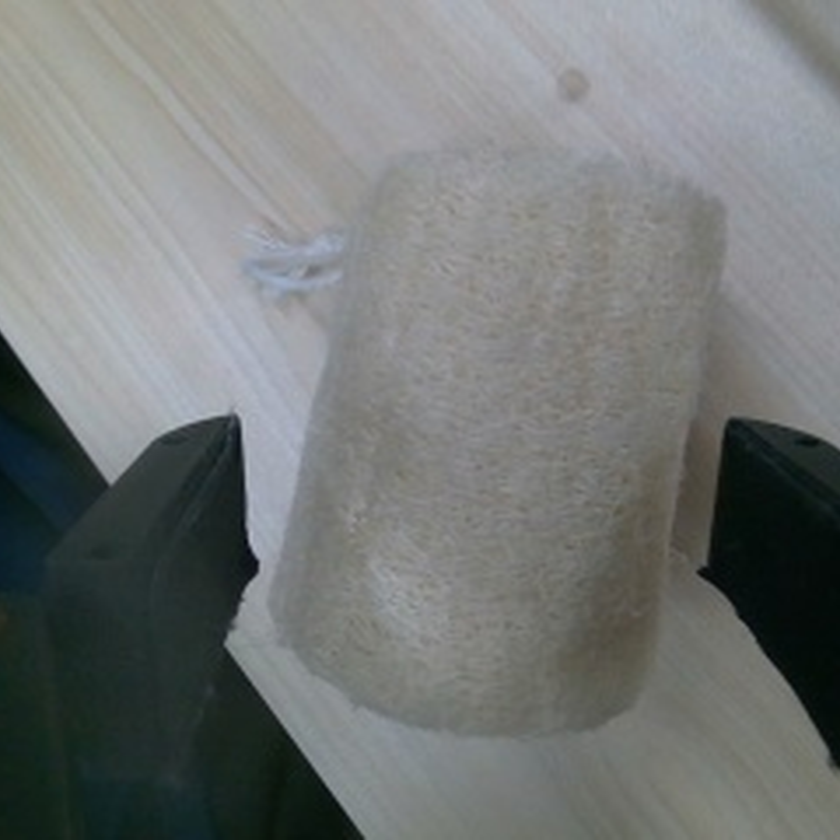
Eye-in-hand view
Query: Would a 10 cm slot accommodate the pale loofah sponge at (467, 586) widthwise?
Result: Yes.
Query: Give the true size of the pale loofah sponge at (467, 586) along its longest axis.
Result: Approx. 7.9 cm.
Query: Tell me how far into the scene the pale loofah sponge at (467, 586) sits, measured from the camera.
Result: Approx. 10.4 cm.
